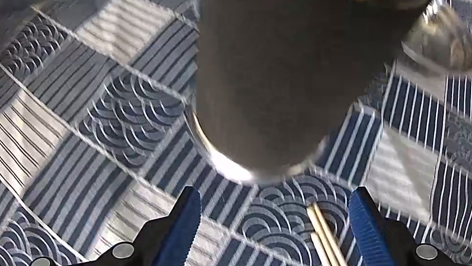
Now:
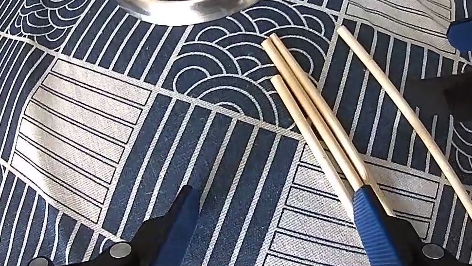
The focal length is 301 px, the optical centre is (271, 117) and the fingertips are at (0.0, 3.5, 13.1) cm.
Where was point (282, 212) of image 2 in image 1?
out of view
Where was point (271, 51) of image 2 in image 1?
[312, 215]
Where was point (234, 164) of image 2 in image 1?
out of view
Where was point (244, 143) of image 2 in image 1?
out of view
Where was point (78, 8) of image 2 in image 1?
[155, 136]
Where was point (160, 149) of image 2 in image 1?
out of view
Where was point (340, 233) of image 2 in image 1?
out of view
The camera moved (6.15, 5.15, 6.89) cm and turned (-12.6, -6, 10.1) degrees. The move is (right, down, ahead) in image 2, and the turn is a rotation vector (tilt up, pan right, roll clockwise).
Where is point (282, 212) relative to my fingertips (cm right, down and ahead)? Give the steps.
Same point in image 1: out of view, so can't triangulate
Estimated depth ≈ 12.7 cm
Right of the camera ≈ 0.5 cm
Down from the camera ≈ 4.2 cm
Offset = (right, down, depth) - fingertips = (0.5, 4.2, 12.7) - (0.0, 3.5, 13.1) = (0.5, 0.7, -0.4) cm
Between the fingers? yes
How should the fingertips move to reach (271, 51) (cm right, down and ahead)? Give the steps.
Same point in image 1: (312, 215)
Lens distortion: too large to triangulate
Estimated depth ≈ 14.7 cm
Right of the camera = (x - centre x) · depth / focal length = (271 - 271) · 14.7 / 301 = 0.0 cm
Down from the camera = (y - centre y) · depth / focal length = (51 - 117) · 14.7 / 301 = -3.2 cm
Offset = (right, down, depth) - fingertips = (0.0, -3.2, 14.7) - (0.0, 3.5, 13.1) = (0.0, -6.7, 1.6) cm
Between the fingers? no
